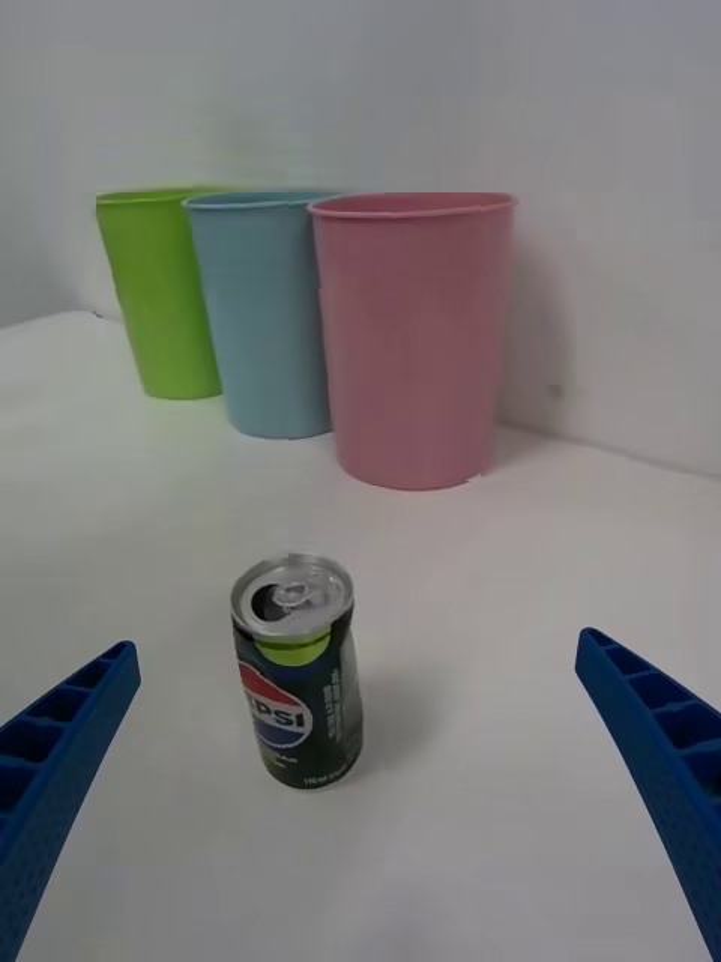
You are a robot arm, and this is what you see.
- Tell me the distance from the viewpoint to the can at x=296, y=668. (Unit: cm) Just the number.
= 24
- Give me a length estimate for the can at x=296, y=668. (Unit: cm) Just the number.
= 12
- Can the hand, opened 9.1cm, get around the can at x=296, y=668? (Y/N)
= Y
